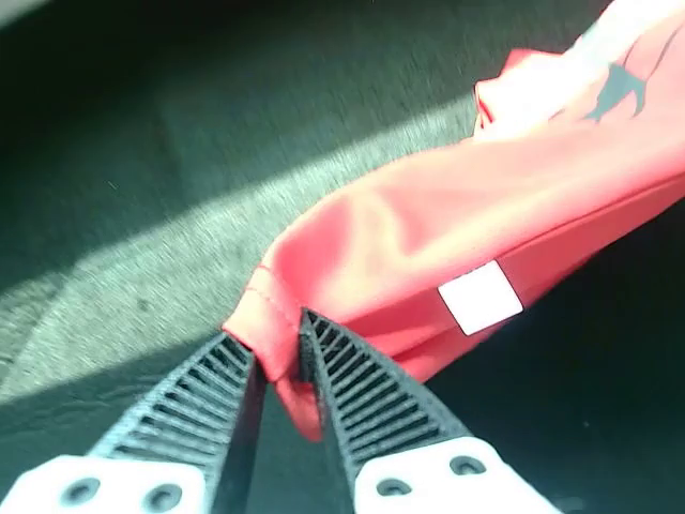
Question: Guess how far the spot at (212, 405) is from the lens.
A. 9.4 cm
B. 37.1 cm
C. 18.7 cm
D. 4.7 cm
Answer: A. 9.4 cm

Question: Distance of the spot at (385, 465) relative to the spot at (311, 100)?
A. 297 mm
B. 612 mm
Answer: A. 297 mm

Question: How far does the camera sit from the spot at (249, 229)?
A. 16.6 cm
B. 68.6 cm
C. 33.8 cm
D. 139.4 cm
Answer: C. 33.8 cm

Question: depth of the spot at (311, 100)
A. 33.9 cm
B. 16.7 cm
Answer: A. 33.9 cm

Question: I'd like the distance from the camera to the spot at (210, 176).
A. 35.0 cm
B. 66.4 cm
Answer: A. 35.0 cm

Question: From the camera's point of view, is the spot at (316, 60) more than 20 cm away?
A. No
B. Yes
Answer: B. Yes

